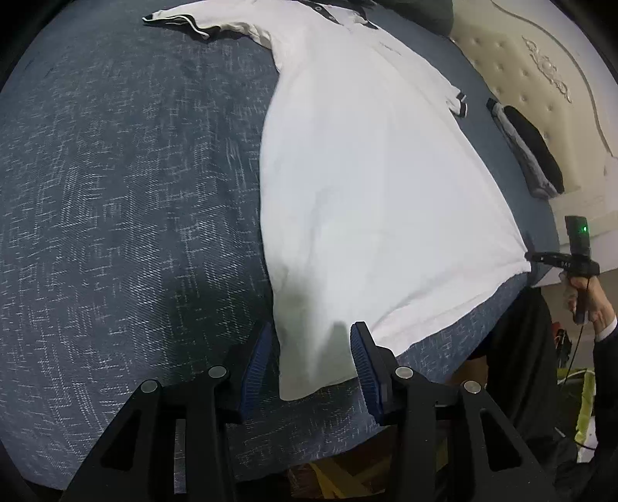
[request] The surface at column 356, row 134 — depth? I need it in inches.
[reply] Close to 9.4 in.
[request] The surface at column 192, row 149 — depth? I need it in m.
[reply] The depth is 0.165 m.
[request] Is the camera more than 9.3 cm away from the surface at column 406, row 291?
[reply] yes
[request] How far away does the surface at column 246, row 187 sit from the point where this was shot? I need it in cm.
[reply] That's 17.9 cm.
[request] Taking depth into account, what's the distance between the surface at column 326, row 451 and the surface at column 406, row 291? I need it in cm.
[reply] Straight line: 16.8 cm.
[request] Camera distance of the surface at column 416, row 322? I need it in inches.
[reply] Roughly 8.6 in from the viewpoint.
